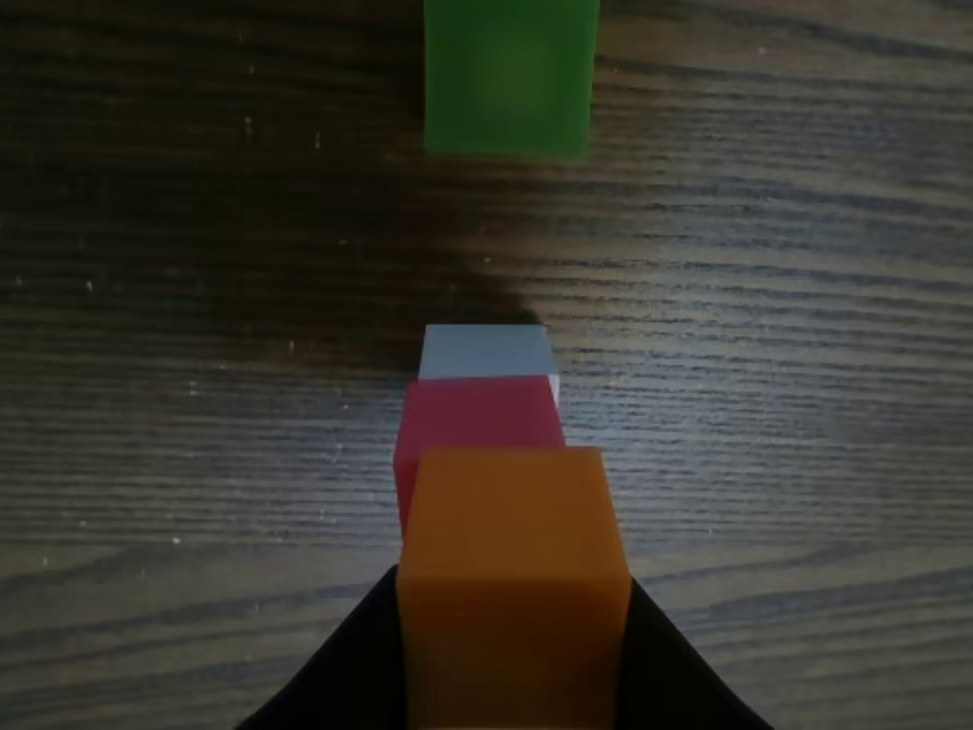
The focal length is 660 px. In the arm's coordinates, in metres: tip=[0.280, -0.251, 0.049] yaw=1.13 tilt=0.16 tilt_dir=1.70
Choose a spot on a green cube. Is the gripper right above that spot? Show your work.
Green cube: at (513, 74)
Spot straight below the gripper: (502, 609)
Error right in the image ≈ 0.005 m
Error up in the image ≈ 0.074 m
Image right, in the arm's axes = (cos(yaw), sin(yaw)) = (cos(1.13), sin(1.13)) = (0.427, 0.904)
Image up, in the arm's axes = (-sin(yaw), cos(yaw)) = (-0.904, 0.427)
Move = error right * image right + error up * image up = 0.005 * (0.427, 0.904) + 0.074 * (-0.904, 0.427) = (-0.065, 0.036) m
New position = tip + move = (0.280, -0.251) + (-0.065, 0.036) = (0.215, -0.215) m
Distance to move = sqrt((-0.065)^2 + 0.036^2) = 0.074 m
Lined up (within 0.02 m)? 0.074 >= 0.02, so no
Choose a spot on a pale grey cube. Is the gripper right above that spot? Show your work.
Pale grey cube: at (487, 353)
Spot straight below the gripper: (502, 609)
Error right in the image ≈ 0.001 m
Error up in the image ≈ 0.024 m
Image right, in the arm's axes = (cos(yaw), sin(yaw)) = (cos(1.13), sin(1.13)) = (0.427, 0.904)
Image up, in the arm's axes = (-sin(yaw), cos(yaw)) = (-0.904, 0.427)
Move = error right * image right + error up * image up = 0.001 * (0.427, 0.904) + 0.024 * (-0.904, 0.427) = (-0.021, 0.011) m
New position = tip + move = (0.280, -0.251) + (-0.021, 0.011) = (0.259, -0.240) m
Distance to move = sqrt((-0.021)^2 + 0.011^2) = 0.024 m
Lined up (within 0.02 m)? 0.024 >= 0.02, so no
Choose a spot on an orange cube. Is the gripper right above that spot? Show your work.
Orange cube: at (513, 578)
Spot straight below the gripper: (502, 609)
Error right in the image ≈ 0.000 m
Error up in the image ≈ 0.019 m
Image right, in the arm's axes = (cos(yaw), sin(yaw)) = (cos(1.13), sin(1.13)) = (0.427, 0.904)
Image up, in the arm's axes = (-sin(yaw), cos(yaw)) = (-0.904, 0.427)
Move = error right * image right + error up * image up = 0.000 * (0.427, 0.904) + 0.019 * (-0.904, 0.427) = (-0.017, 0.008) m
New position = tip + move = (0.280, -0.251) + (-0.017, 0.008) = (0.263, -0.243) m
Distance to move = sqrt((-0.017)^2 + 0.008^2) = 0.019 m
Lined up (within 0.02 m)? 0.019 < 0.02, so yes
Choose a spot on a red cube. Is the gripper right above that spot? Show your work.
Red cube: at (473, 422)
Spot straight below the gripper: (502, 609)
Error right in the image ≈ -0.004 m
Error up in the image ≈ 0.022 m
Image right, in the arm's axes = (cos(yaw), sin(yaw)) = (cos(1.13), sin(1.13)) = (0.427, 0.904)
Image up, in the arm's axes = (-sin(yaw), cos(yaw)) = (-0.904, 0.427)
Move = error right * image right + error up * image up = -0.004 * (0.427, 0.904) + 0.022 * (-0.904, 0.427) = (-0.022, 0.006) m
New position = tip + move = (0.280, -0.251) + (-0.022, 0.006) = (0.258, -0.245) m
Distance to move = sqrt((-0.022)^2 + 0.006^2) = 0.023 m
Lined up (within 0.02 m)? 0.023 >= 0.02, so no
